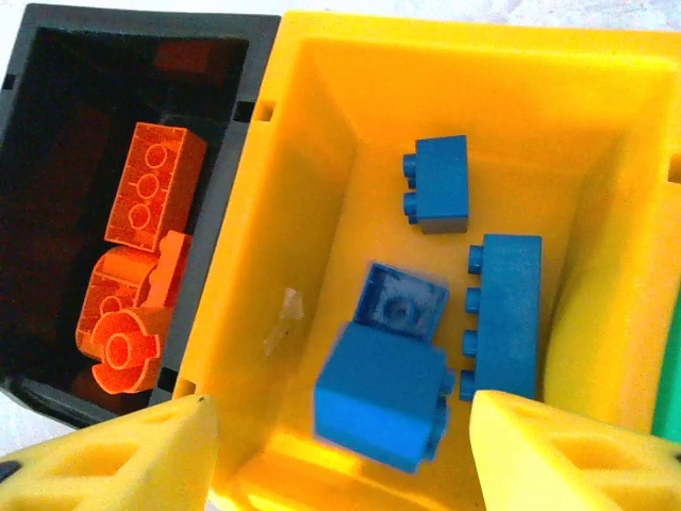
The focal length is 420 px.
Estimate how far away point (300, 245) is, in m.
0.162
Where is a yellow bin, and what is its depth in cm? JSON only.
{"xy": [568, 114], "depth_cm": 13.1}
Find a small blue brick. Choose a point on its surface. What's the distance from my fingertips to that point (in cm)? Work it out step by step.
Where the fingertips would meet: pixel (342, 414), depth ≈ 9.3 cm
Small blue brick: pixel (402, 303), depth ≈ 16.7 cm
Ahead = object depth - fingertip depth = 16.7 - 9.3 = 7.4 cm
Right of the fingertips ≈ 2.5 cm
Down from the fingertips ≈ -1.6 cm
Distance = sqrt(ahead^2 + right^2 + down^2) = sqrt(7.4^2 + 2.5^2 + (-1.6)^2) = 8.0 cm
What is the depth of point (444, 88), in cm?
13.6
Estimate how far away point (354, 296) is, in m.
0.190
